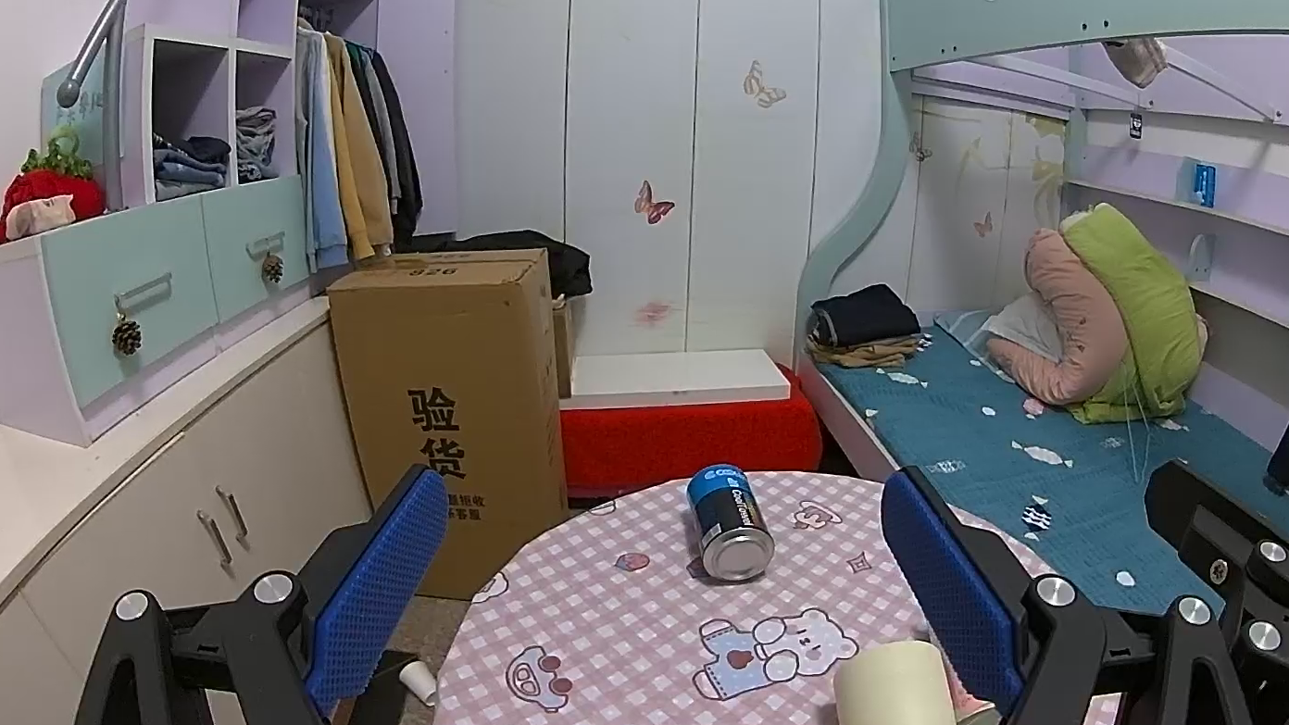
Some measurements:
> width of the blue can at (733, 529)?
It measures about 5.5 cm.
> Distance of the cardboard box at (444, 345) relative to the blue can at (733, 529)?
~78.5 cm
